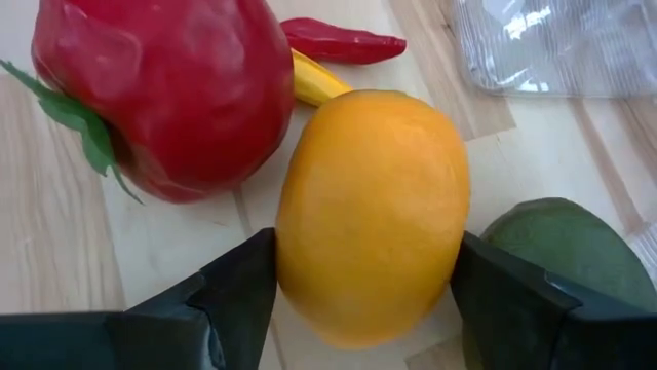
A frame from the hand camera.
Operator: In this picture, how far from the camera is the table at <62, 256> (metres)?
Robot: ~0.113 m
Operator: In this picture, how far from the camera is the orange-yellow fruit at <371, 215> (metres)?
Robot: ~0.081 m
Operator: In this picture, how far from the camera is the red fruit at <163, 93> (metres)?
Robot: ~0.074 m
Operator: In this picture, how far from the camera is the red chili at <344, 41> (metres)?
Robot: ~0.139 m
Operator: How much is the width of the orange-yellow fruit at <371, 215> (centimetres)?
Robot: ~5.0 cm
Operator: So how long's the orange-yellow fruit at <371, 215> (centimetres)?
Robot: ~7.2 cm
